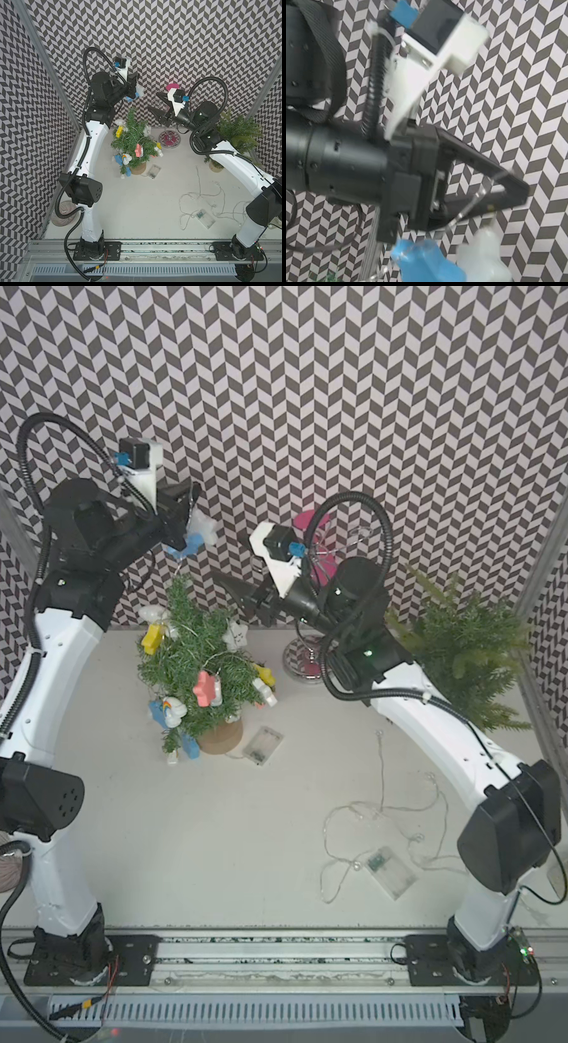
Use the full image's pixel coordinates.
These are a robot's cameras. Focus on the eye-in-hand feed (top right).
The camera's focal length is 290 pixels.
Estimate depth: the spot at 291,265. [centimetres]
approximately 69.1 centimetres
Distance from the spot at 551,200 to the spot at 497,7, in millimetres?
approximately 351 millimetres
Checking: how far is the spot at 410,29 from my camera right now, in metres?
approximately 0.182 metres
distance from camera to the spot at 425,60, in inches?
approximately 7.3 inches
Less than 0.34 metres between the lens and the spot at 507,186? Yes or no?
yes
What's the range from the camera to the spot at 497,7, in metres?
approximately 0.610 metres
